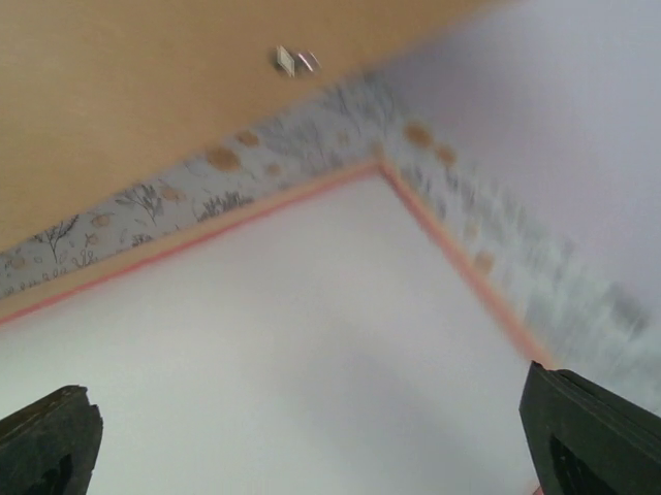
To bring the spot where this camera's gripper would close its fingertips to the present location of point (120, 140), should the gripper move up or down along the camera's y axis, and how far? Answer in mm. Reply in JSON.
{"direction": "up", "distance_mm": 85}

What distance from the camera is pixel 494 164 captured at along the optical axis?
535mm

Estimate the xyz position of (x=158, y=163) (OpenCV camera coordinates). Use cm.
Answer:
(-8.4, -4.1, 21.0)

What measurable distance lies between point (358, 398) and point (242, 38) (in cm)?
26.9

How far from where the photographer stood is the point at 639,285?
19.59 inches

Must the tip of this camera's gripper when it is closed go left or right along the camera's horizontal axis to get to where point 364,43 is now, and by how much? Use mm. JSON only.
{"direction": "right", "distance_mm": 21}

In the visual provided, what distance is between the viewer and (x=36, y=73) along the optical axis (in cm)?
17.6

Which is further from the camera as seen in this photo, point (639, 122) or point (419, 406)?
point (639, 122)

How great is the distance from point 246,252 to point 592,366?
0.35 m

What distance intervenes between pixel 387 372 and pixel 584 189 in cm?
29.7

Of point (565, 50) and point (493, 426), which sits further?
point (565, 50)

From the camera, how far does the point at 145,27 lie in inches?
7.20

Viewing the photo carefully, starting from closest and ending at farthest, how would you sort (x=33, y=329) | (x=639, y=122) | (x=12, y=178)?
(x=12, y=178), (x=33, y=329), (x=639, y=122)

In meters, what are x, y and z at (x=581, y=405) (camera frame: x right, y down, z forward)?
(0.044, 0.028, 0.081)

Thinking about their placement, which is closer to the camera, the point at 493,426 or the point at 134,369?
the point at 134,369

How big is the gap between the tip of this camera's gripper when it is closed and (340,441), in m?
0.26

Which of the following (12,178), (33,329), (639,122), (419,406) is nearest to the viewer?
(12,178)

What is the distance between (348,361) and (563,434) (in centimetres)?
28.3

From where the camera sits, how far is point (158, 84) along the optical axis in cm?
19.4

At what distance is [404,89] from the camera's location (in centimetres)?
56.3

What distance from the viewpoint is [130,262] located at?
0.33 m

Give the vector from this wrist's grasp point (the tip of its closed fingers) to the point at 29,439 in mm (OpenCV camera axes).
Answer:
(-46, -2, -25)

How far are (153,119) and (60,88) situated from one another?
3.9 centimetres

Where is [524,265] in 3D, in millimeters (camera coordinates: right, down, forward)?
(205, 19, 486)

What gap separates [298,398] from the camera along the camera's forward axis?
0.34m

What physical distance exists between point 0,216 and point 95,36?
0.309ft

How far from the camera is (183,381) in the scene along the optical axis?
12.31 inches
